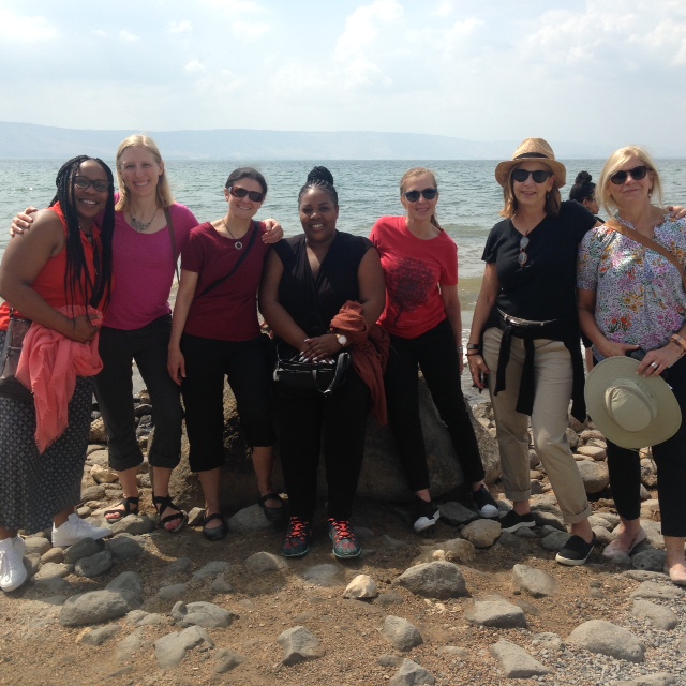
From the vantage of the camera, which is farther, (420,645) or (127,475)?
(127,475)

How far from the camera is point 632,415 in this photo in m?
4.21

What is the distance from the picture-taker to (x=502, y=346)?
469cm

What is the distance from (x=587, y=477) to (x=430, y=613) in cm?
252

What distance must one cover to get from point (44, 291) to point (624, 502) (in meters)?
3.73

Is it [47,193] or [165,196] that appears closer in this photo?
[165,196]

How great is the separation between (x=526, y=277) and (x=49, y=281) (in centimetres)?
282

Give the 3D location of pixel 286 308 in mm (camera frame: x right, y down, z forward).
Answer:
(-353, -219, 4707)

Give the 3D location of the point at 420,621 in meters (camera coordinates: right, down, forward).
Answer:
(0.40, 1.42, 3.83)

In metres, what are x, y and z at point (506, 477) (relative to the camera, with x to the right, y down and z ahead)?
(1.11, 0.91, 5.09)

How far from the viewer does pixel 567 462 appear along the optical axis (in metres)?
4.55

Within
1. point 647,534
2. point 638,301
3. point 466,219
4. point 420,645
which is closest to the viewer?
point 420,645

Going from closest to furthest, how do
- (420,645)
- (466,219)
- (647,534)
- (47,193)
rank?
(420,645), (647,534), (466,219), (47,193)

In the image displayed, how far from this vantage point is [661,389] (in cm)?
420

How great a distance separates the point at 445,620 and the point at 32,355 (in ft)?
8.82

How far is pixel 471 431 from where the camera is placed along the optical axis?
529cm

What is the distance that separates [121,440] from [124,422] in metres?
0.14

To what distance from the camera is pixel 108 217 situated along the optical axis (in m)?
4.61

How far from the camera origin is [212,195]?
121ft

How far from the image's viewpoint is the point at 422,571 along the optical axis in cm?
411

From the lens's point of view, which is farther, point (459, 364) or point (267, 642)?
point (459, 364)

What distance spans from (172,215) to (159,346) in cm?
85

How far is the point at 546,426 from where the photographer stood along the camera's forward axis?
454 cm
